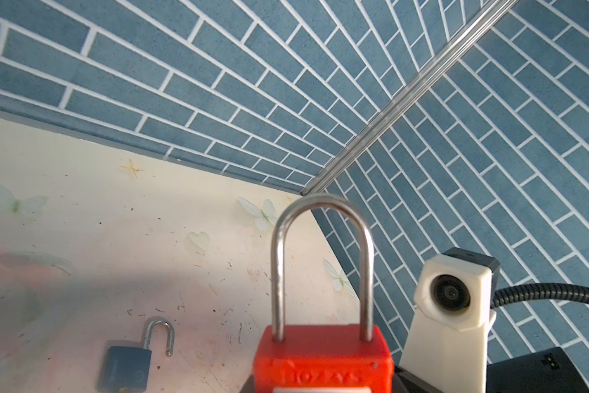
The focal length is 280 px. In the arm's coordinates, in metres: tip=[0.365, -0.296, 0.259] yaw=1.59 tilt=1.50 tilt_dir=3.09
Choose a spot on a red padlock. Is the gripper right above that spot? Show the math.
Red padlock: at (323, 369)
Where the gripper would land: (317, 386)
Gap right in the image: about -0.014 m (as if seen from straight overhead; perspective puts the point's pixel right of the landing spot)
Gap up in the image: about -0.008 m (as if seen from straight overhead; perspective puts the point's pixel above the landing spot)
Image right, in the arm's axes = (cos(yaw), sin(yaw)) = (cos(1.59), sin(1.59)) = (-0.019, 1.000)
Image up, in the arm's axes = (-sin(yaw), cos(yaw)) = (-1.000, -0.019)
Move = gap right * image right + gap up * image up = -0.014 * (-0.019, 1.000) + (-0.008) * (-1.000, -0.019) = (0.008, -0.014) m
Target = tip + move = (0.365, -0.296) + (0.008, -0.014) = (0.373, -0.310) m
Distance to move = sqrt(0.008^2 + (-0.014)^2) = 0.016 m
Lined up (within 0.02 m)? 0.016 < 0.02, so yes
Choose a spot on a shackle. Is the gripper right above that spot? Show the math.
Shackle: at (277, 271)
Where the gripper would land: (317, 386)
Gap right in the image: about -0.032 m
Gap up in the image: about 0.020 m
Image right, in the arm's axes = (cos(yaw), sin(yaw)) = (cos(1.59), sin(1.59)) = (-0.019, 1.000)
Image up, in the arm's axes = (-sin(yaw), cos(yaw)) = (-1.000, -0.019)
Move = gap right * image right + gap up * image up = -0.032 * (-0.019, 1.000) + 0.020 * (-1.000, -0.019) = (-0.019, -0.032) m
Target = tip + move = (0.365, -0.296) + (-0.019, -0.032) = (0.346, -0.328) m
Distance to move = sqrt((-0.019)^2 + (-0.032)^2) = 0.037 m
Lined up (within 0.02 m)? 0.037 >= 0.02, so no
